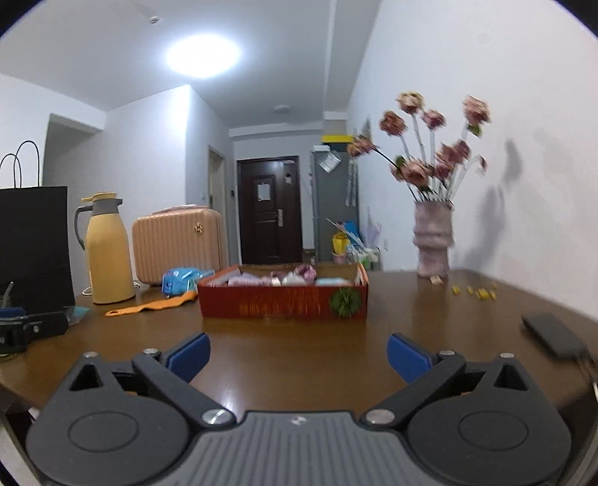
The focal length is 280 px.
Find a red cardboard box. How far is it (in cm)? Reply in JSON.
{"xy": [219, 301], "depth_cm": 52.5}
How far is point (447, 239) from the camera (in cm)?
76.6
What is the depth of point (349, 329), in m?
0.46
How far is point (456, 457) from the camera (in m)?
0.04
